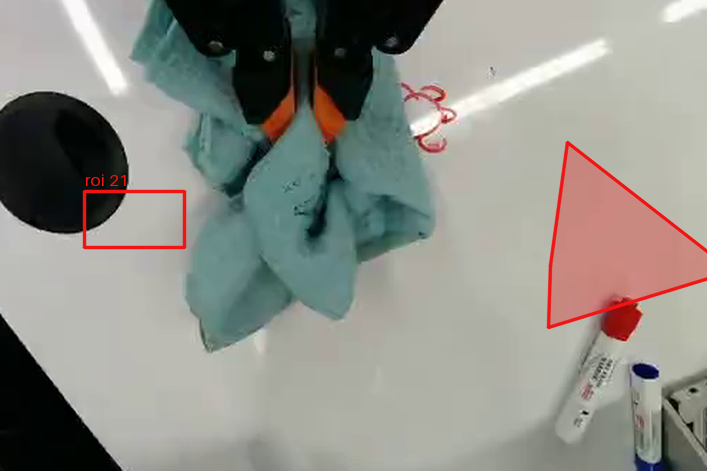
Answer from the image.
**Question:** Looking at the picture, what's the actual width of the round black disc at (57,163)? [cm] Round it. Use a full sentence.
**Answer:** The real-world width of the round black disc at (57,163) is close to 9 centimeters.

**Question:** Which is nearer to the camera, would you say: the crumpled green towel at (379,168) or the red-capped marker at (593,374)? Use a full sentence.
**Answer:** Checking the crumpled green towel at (379,168) against the red-capped marker at (593,374), the one with less depth is the crumpled green towel.

